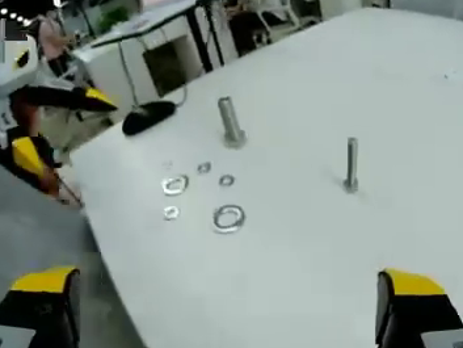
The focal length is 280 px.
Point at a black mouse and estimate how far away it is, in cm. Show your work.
Pixel: (146, 114)
Endpoints: (122, 127), (173, 102)
Span in pixels = sqrt((173 - 122)**2 + (127 - 102)**2) = 57 px
Real span ~ 11.0 cm
Depth = focal length * real span / span in pixels = 280 * 11.0 / 57 = 54.0 cm
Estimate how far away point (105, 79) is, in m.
2.001
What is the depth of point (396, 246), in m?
0.197
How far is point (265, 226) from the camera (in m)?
0.264
